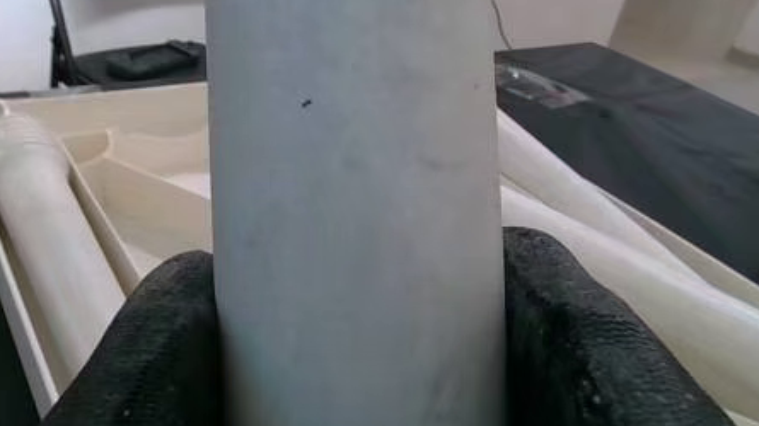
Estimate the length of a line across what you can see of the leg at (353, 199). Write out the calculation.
True span ≈ 3.3 cm
Endpoints: (212, 201), (498, 197)
Apparent span = √((498 - 212)² + (201 - 197)²) = 286 px
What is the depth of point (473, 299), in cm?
7.5
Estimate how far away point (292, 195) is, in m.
0.074
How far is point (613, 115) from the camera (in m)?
0.591
